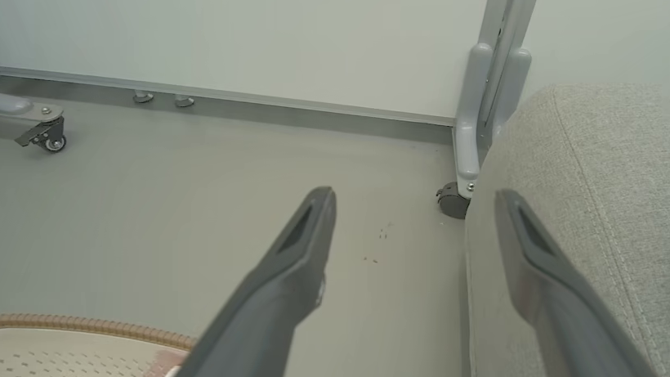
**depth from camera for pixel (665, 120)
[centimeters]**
28.3 cm

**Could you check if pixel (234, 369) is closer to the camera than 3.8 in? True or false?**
true

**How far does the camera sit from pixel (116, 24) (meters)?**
0.751 m

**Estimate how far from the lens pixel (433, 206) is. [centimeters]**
68.4 cm

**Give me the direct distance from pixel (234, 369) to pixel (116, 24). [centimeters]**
83.9 cm

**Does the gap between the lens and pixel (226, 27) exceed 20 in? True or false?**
true

